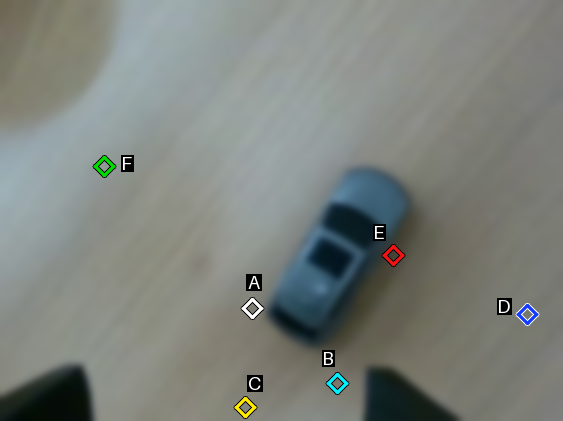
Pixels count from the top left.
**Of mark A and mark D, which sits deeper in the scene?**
mark A

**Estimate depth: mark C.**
0.186 m

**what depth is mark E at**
0.183 m

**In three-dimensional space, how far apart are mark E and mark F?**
0.132 m

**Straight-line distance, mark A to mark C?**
0.039 m

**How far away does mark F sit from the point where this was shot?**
0.222 m

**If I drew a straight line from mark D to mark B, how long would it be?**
0.071 m

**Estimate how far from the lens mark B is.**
0.179 m

